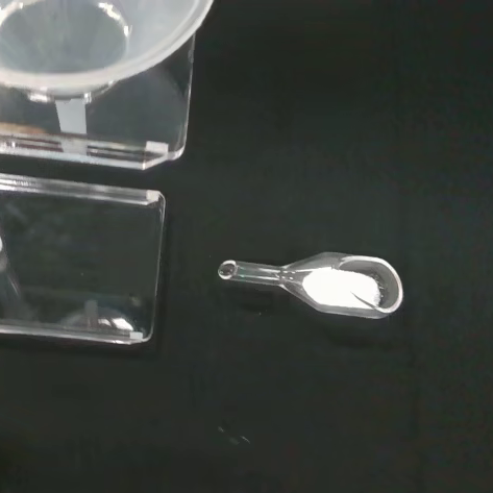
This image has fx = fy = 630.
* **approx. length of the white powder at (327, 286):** 0.046 metres
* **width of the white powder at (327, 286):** 0.020 metres
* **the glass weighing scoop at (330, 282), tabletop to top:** 0.023 metres
